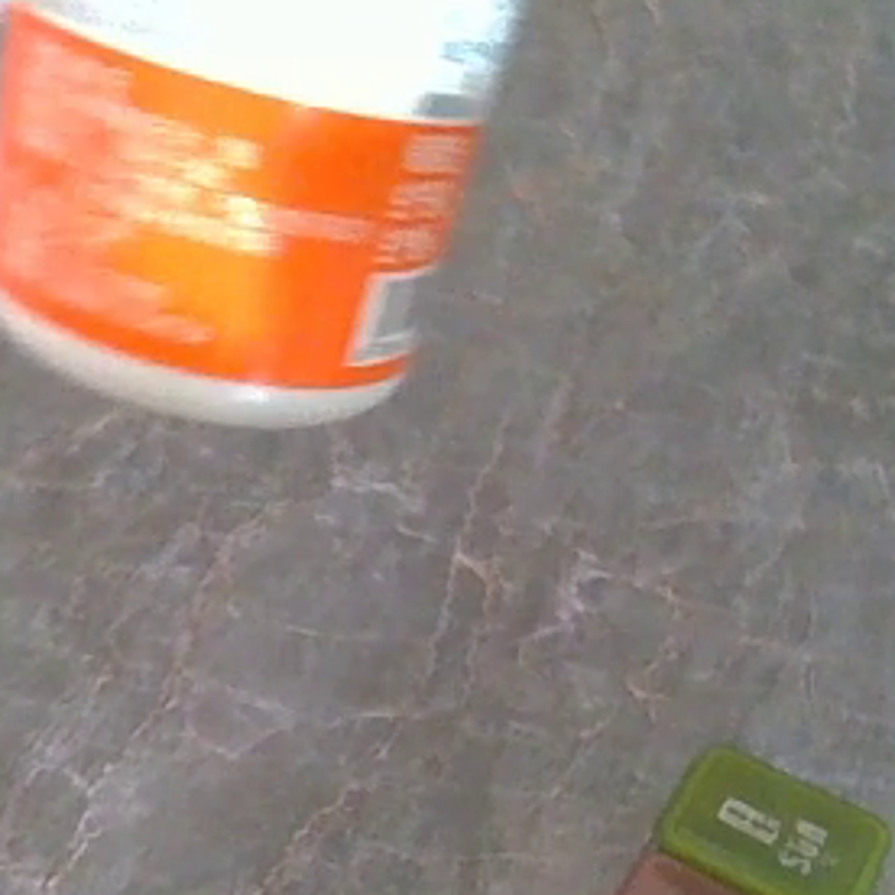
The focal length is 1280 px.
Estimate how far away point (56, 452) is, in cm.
37.8
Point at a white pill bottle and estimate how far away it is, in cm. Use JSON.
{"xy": [261, 17], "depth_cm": 9.3}
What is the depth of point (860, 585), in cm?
32.4
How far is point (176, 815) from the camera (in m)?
0.30
